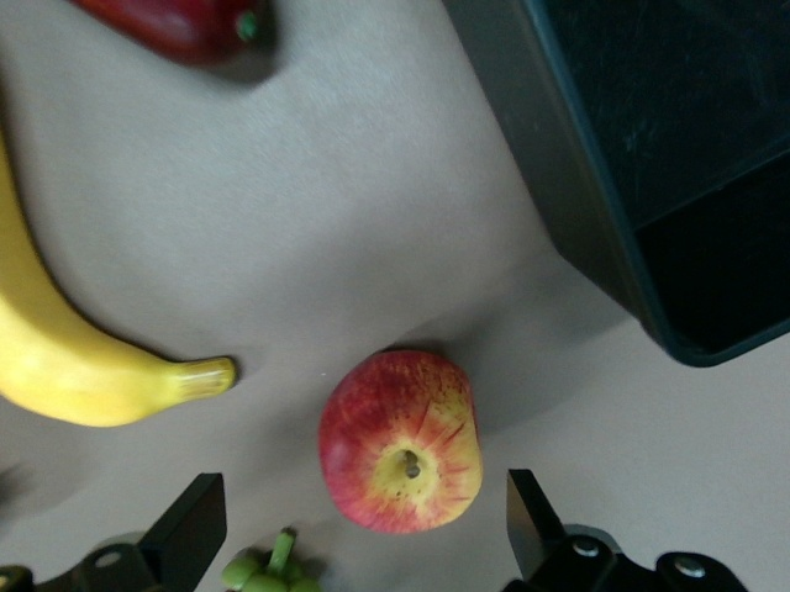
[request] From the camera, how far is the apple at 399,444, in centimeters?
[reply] About 18.0 cm.
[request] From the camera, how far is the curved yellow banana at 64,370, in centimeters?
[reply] About 19.6 cm.
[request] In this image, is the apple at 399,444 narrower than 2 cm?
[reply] No.
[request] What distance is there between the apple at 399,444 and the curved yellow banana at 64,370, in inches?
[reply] About 5.6 in.
